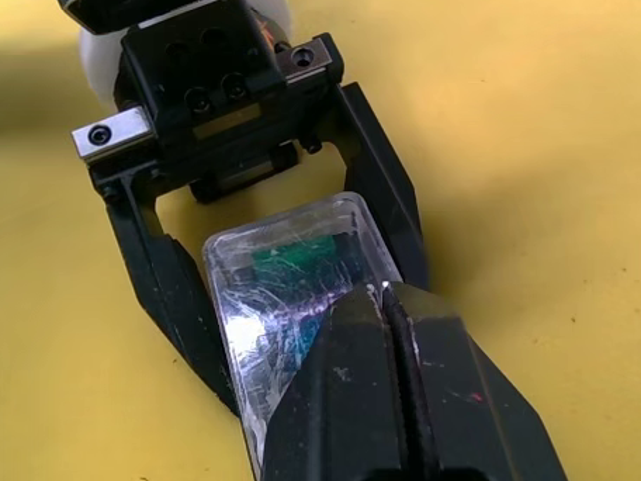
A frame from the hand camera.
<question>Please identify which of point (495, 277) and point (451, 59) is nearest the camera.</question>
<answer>Point (495, 277)</answer>
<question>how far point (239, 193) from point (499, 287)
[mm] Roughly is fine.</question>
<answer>94 mm</answer>
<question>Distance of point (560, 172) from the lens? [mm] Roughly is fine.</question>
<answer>159 mm</answer>
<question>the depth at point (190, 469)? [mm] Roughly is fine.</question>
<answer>136 mm</answer>
